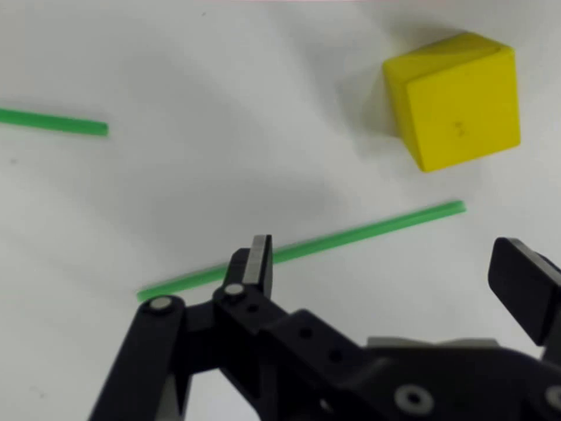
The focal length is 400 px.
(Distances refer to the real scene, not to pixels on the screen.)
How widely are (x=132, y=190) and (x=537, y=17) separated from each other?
26.0 cm

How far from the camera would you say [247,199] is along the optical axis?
0.271 m

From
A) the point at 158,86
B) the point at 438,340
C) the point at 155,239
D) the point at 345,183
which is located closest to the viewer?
the point at 158,86

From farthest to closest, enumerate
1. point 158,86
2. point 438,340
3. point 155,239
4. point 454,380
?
point 438,340, point 155,239, point 158,86, point 454,380

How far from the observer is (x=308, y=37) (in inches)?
8.58

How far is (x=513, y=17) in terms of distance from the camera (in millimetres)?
208

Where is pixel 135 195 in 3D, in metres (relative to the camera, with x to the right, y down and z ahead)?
(-0.096, -0.010, 0.272)

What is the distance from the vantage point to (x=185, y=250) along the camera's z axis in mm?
295

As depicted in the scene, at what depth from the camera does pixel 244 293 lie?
4.55 inches

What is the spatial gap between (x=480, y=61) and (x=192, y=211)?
0.636 feet

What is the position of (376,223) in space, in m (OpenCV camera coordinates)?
(0.068, 0.009, 0.278)

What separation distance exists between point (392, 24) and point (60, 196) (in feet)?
0.770

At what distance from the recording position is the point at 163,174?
0.264 meters

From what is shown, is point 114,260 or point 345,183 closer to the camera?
point 345,183

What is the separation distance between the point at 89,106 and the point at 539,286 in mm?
245

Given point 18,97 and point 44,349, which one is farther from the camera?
point 44,349

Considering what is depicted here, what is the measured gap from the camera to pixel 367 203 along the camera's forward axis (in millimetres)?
270

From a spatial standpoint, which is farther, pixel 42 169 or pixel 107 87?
pixel 42 169

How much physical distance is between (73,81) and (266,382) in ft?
0.698

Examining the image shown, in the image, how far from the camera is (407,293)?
0.310 m

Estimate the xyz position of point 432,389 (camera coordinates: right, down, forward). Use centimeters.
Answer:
(2.8, 3.2, 7.1)

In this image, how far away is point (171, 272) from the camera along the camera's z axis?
0.305 m

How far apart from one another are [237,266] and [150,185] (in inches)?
6.07
